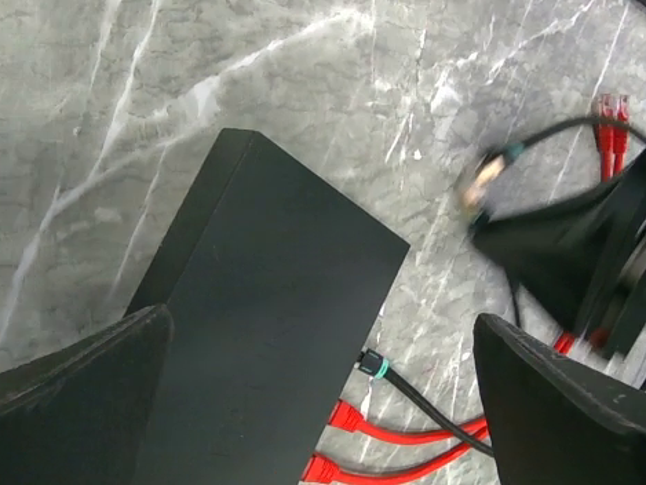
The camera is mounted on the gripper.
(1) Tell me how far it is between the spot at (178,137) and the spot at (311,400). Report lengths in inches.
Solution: 4.8 inches
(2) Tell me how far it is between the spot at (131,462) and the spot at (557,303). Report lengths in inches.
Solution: 9.0 inches
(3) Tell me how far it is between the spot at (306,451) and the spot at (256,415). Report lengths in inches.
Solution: 1.5 inches
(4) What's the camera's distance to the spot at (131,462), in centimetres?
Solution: 12.4 centimetres
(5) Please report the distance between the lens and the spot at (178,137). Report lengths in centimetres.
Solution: 20.0 centimetres
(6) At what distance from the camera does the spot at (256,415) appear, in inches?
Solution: 8.5 inches
